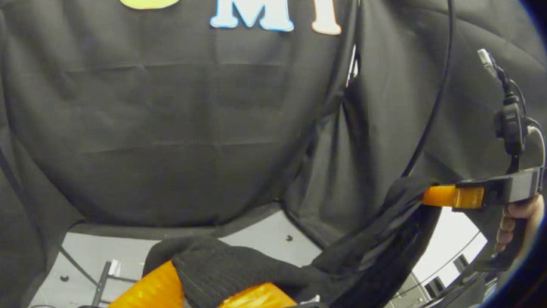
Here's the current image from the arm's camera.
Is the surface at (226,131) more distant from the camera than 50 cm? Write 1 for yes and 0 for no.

1

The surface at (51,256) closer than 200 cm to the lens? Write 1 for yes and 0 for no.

1

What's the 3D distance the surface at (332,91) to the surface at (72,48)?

123.1 cm

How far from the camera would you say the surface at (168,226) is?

115.7 cm

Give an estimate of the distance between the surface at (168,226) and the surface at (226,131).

66.8 cm

